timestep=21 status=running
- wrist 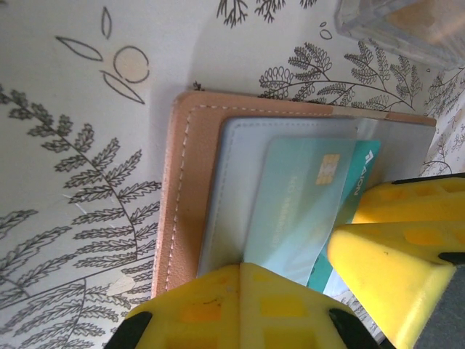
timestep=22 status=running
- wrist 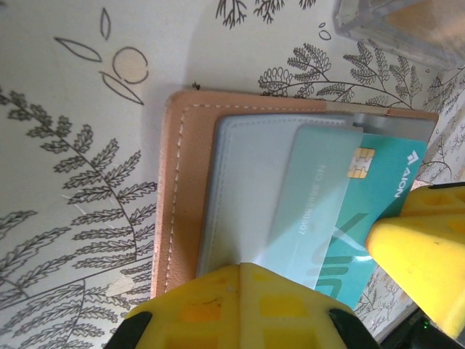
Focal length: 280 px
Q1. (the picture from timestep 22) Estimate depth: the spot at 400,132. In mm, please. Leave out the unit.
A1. 123

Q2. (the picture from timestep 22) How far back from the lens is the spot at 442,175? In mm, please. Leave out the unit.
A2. 225

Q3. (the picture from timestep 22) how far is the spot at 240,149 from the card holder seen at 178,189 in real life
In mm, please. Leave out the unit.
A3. 19

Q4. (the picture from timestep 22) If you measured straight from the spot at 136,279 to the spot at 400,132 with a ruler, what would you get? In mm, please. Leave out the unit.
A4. 120

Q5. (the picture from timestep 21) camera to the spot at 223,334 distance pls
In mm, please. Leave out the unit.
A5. 56

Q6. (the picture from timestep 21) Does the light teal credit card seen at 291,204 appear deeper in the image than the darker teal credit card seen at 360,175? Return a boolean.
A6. false

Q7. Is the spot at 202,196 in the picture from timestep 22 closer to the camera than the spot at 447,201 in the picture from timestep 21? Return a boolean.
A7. true

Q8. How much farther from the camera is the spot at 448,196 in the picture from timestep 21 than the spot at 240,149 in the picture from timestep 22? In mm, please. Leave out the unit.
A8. 36

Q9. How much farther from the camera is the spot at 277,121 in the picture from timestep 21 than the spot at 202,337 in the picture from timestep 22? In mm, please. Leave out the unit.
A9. 21

